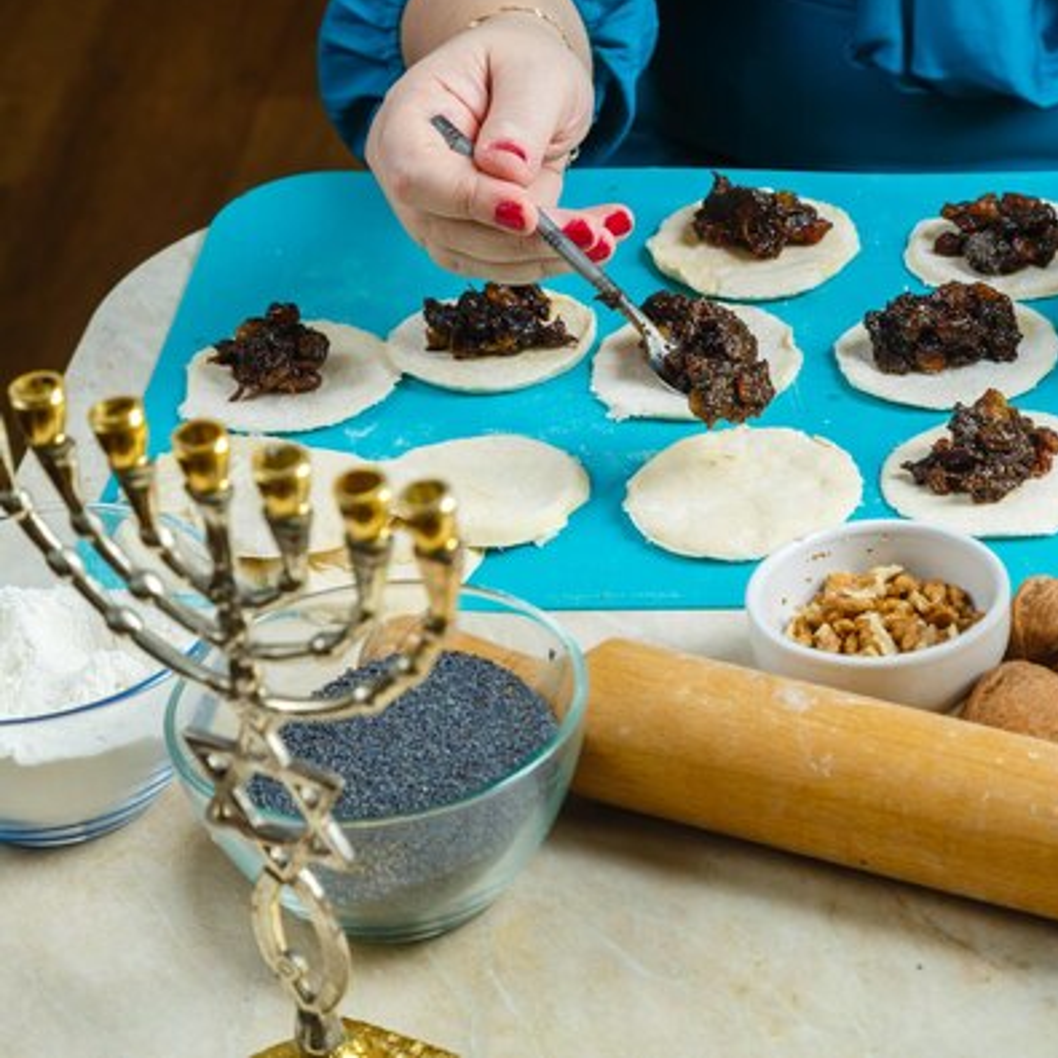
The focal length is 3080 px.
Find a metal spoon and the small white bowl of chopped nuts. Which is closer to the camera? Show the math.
Metal spoon: pixel (585, 269), depth ≈ 135.5 cm
Small white bowl of chopped nuts: pixel (882, 612), depth ≈ 115.3 cm
Comparison: 115.3 < 135.5
Answer: small white bowl of chopped nuts
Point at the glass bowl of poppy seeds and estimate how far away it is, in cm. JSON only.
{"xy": [419, 759], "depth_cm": 103.9}
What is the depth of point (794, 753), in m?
1.055
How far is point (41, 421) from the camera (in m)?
0.857
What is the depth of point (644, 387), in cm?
141.1
